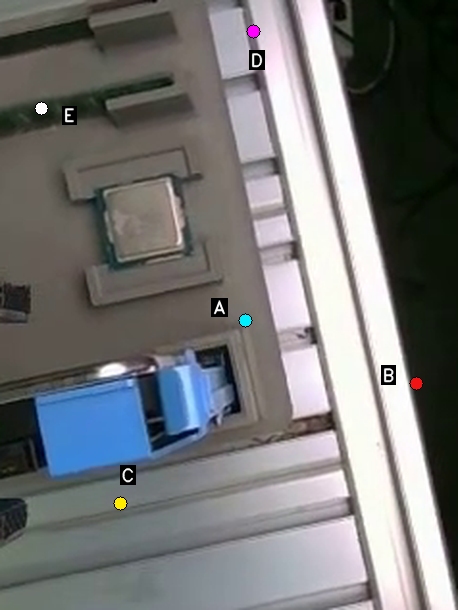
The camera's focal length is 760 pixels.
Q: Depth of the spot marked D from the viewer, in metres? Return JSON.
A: {"estimate_m": 0.360}
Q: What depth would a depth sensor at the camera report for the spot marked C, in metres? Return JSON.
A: {"estimate_m": 0.349}
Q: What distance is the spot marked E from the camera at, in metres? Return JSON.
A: {"estimate_m": 0.335}
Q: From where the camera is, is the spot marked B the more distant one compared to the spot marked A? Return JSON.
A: {"estimate": true}
